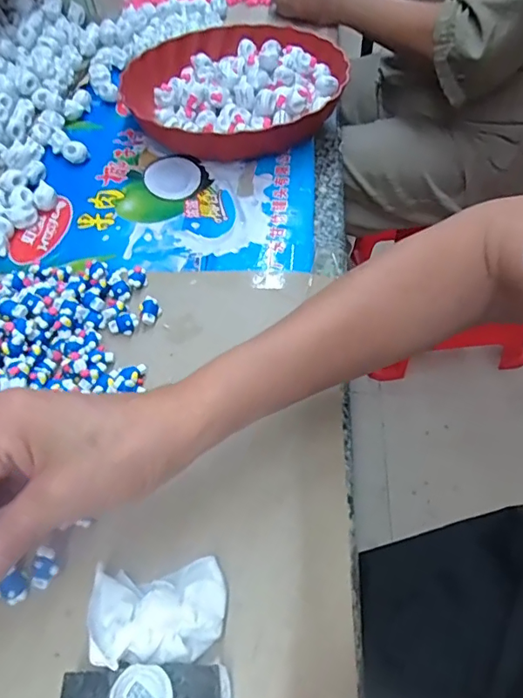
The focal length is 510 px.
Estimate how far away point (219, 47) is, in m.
0.550
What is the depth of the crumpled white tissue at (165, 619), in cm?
26.1
